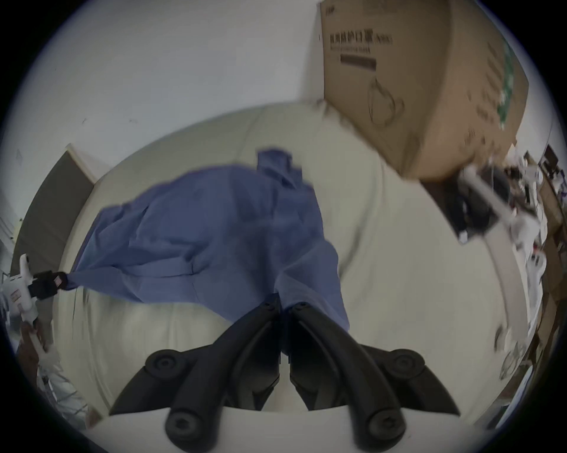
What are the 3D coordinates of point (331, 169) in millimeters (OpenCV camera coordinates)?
(86, -104, 283)

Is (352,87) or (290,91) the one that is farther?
(290,91)

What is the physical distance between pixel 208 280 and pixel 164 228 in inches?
4.70

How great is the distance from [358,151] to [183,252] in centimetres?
36.8

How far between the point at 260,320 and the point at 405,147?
36.5 centimetres

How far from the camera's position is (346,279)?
180mm

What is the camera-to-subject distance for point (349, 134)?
352 millimetres

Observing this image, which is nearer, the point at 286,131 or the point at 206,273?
the point at 206,273

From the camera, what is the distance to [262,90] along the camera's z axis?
0.564 metres

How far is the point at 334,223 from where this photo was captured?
0.223m

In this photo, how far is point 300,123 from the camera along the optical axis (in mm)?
400

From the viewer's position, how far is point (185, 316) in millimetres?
169

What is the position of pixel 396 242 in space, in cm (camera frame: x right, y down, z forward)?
(15.5, 2.2, 19.6)

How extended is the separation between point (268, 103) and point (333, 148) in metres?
0.402

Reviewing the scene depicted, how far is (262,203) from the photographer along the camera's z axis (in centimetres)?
21.5

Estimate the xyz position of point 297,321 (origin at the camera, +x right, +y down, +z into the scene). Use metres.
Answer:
(0.007, 0.048, 0.076)

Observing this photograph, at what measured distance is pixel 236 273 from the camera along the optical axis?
17.1 centimetres

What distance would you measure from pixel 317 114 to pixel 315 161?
25.7 cm

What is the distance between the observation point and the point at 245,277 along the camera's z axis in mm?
167

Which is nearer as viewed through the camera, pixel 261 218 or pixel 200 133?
pixel 261 218

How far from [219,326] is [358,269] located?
0.176m

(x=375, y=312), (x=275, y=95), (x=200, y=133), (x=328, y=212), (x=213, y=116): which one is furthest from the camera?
(x=275, y=95)

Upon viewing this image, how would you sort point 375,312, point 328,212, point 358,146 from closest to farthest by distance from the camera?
point 375,312, point 328,212, point 358,146
